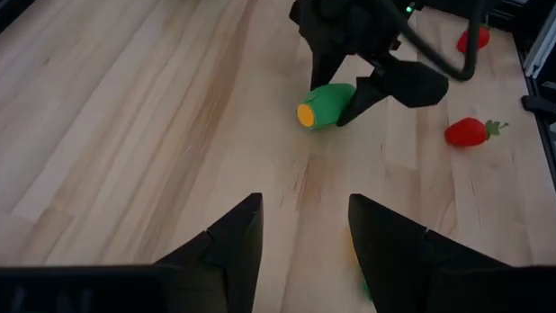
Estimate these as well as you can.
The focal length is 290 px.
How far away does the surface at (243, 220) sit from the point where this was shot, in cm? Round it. Depth: 8 centimetres.
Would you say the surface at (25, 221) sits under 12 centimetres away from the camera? no
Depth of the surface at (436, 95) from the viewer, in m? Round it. It's about 0.26 metres away.
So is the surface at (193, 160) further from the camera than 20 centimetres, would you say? yes
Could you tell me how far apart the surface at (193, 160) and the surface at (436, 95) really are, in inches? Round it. Looks like 10 inches.
